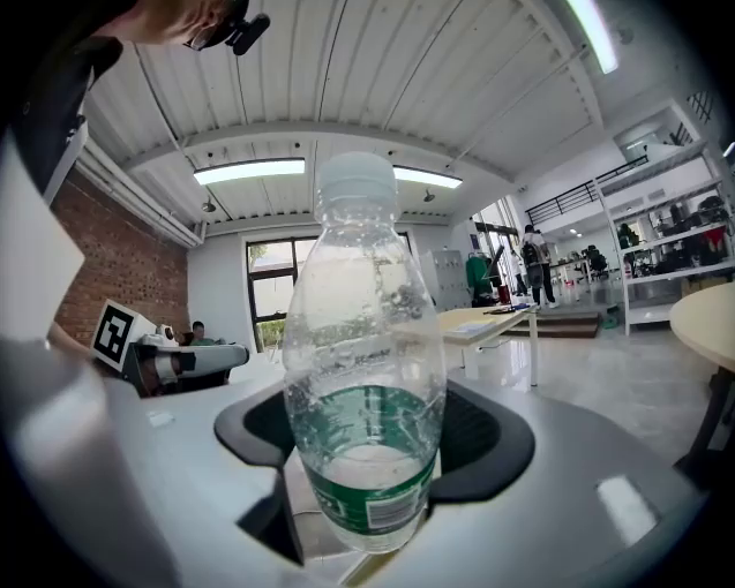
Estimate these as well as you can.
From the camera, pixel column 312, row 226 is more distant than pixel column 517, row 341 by 106 centimeters.
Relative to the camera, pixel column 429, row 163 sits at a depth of 207 centimeters.
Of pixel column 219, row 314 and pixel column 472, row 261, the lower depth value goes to pixel column 219, row 314.
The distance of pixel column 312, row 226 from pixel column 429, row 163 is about 232 centimeters.
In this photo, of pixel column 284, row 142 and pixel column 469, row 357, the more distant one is pixel column 284, row 142.
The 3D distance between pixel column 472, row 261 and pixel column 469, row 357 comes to 377 centimeters.
